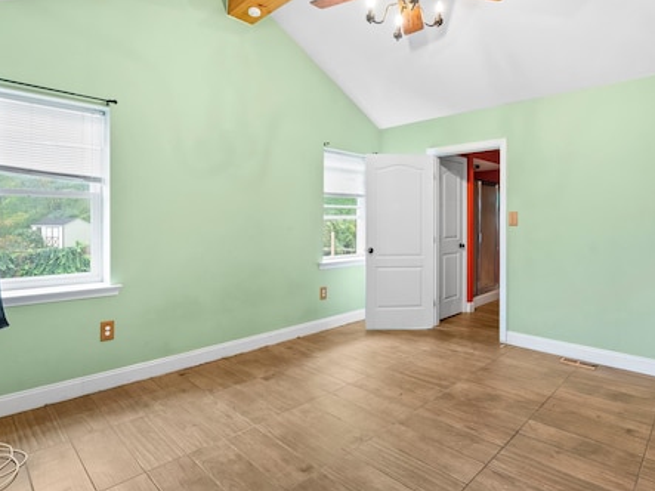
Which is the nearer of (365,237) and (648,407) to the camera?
(648,407)

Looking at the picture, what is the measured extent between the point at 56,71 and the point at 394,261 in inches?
131

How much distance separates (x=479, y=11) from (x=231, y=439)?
342 cm

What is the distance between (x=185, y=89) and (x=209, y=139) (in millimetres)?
432

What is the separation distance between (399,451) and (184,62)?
10.6ft

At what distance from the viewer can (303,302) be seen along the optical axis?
167 inches

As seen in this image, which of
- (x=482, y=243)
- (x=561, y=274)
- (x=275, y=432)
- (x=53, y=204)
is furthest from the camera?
(x=482, y=243)

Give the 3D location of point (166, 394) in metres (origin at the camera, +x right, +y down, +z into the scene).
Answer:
(-1.10, 1.02, 2.98)

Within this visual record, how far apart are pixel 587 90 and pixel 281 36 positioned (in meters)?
2.92

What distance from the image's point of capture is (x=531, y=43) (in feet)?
9.82

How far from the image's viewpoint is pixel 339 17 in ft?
11.5

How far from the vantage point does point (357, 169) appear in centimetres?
480

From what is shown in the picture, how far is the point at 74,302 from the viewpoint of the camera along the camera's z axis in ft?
9.57

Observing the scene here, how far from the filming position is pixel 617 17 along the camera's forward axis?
2.52 metres

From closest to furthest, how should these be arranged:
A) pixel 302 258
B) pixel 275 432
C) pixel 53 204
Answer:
pixel 275 432, pixel 53 204, pixel 302 258

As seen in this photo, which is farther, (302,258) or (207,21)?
(302,258)

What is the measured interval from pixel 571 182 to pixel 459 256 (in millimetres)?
1860

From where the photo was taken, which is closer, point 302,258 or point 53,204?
point 53,204

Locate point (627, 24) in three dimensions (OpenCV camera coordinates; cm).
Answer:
(216, -159, 254)

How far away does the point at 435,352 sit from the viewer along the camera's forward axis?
3.65 m

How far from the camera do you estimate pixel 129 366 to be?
10.5 feet

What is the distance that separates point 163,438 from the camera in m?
2.40

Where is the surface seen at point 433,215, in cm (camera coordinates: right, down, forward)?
(123, -36, 440)
